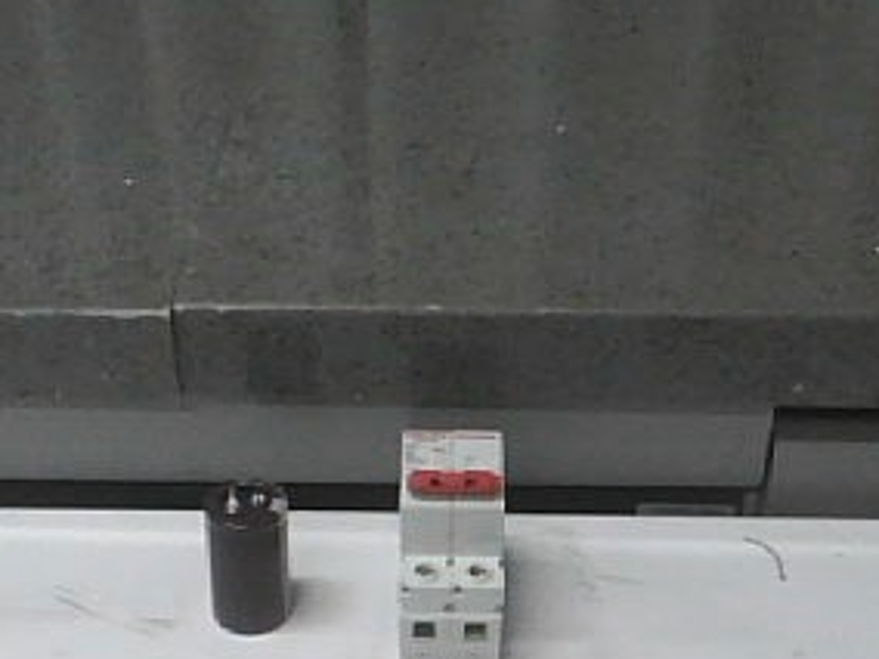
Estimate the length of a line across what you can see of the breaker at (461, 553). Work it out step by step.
True size ≈ 3.4 cm
Edge pixels: (400, 553), (502, 553)
Apparent size = 502 − 400 = 102 px
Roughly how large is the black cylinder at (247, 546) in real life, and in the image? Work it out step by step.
True size ≈ 5.7 cm
Edge pixels: (245, 481), (250, 632)
Apparent size = √((250 − 245)² + (632 − 481)²) = 151 px
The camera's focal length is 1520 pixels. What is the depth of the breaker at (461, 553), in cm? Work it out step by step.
Depth = focal length × true size / apparent size = 1520 × 3.4 / 102 = 50.7 cm
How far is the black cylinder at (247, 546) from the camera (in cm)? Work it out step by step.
Depth = focal length × true size / apparent size = 1520 × 5.7 / 151 = 57.4 cm
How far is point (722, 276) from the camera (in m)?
0.56
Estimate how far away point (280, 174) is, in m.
0.64
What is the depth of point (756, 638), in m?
0.54
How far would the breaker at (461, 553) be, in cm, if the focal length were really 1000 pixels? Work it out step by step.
Depth = focal length × true size / apparent size = 1000 × 3.4 / 102 = 33.3 cm
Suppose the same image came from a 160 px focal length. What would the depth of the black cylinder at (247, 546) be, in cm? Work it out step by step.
Depth = focal length × true size / apparent size = 160 × 5.7 / 151 = 6.0 cm
